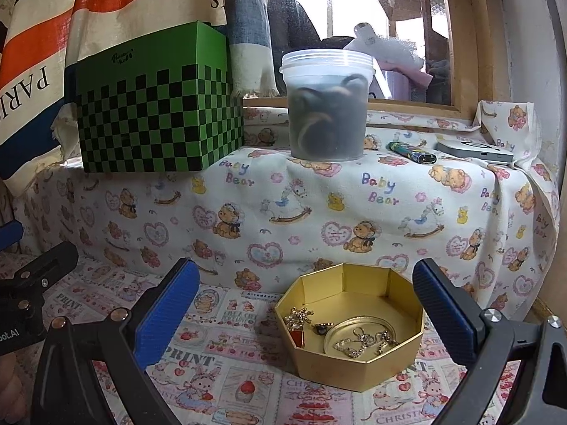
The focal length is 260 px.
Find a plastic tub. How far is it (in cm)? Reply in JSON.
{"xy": [326, 81], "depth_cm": 20.9}
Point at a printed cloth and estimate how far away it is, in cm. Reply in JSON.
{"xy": [224, 375], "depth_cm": 14.8}
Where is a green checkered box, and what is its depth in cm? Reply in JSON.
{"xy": [157, 107], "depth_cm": 18.6}
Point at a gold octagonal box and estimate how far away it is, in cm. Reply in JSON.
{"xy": [359, 295], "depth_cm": 24.6}
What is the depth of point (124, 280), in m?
0.24
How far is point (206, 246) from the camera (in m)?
0.25
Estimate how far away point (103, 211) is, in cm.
24.4
